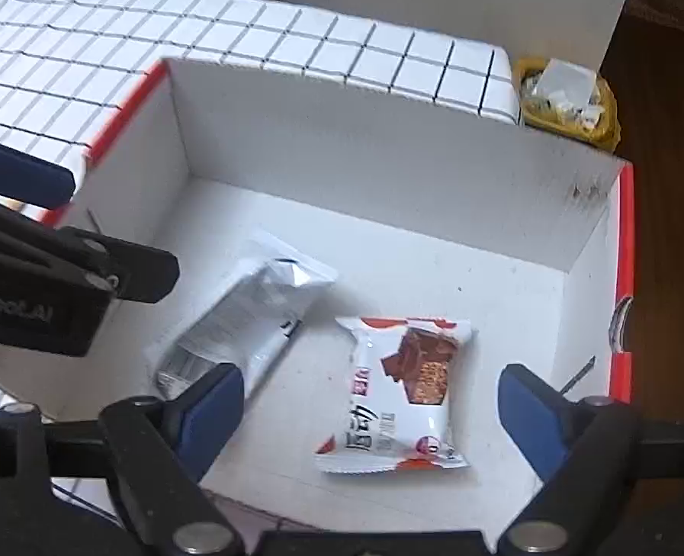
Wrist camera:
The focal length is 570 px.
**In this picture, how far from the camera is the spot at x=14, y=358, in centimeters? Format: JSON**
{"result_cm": 24.1}

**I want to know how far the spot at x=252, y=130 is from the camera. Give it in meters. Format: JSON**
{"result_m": 0.339}

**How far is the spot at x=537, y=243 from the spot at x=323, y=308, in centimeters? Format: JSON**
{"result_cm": 13.9}

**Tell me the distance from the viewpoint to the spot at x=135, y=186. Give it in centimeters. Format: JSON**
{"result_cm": 31.9}

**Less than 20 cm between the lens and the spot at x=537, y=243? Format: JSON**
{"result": false}

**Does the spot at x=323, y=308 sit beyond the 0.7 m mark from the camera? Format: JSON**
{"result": false}

